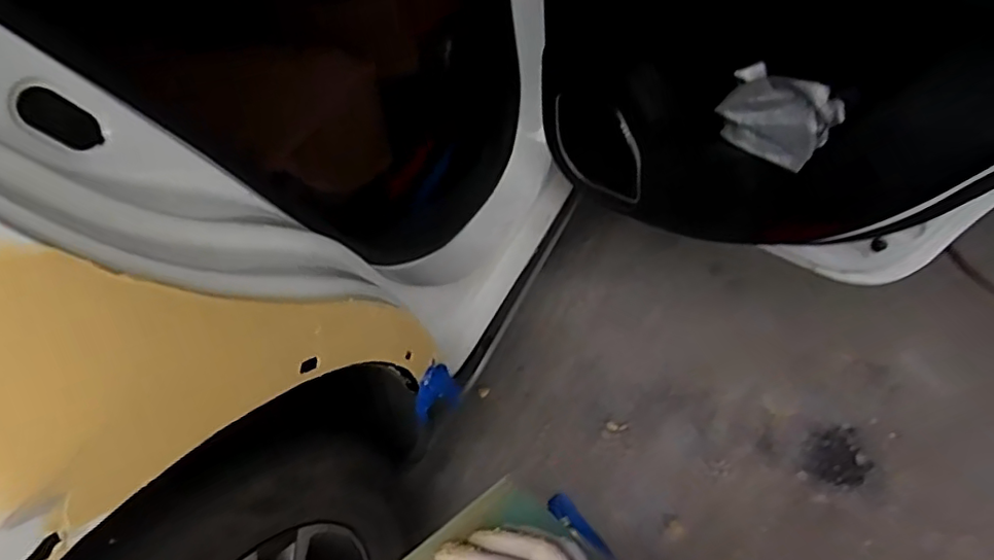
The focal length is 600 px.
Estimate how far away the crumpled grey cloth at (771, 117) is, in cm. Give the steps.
Opposite edges: (734, 73), (843, 121)
Real size ≈ 13.1 cm
Size in the image = √((843 - 734)² + (121 - 73)²) = 119 px
Distance from the camera = focal length × real size / size in the image = 600 × 13.1 / 119 = 66.1 cm
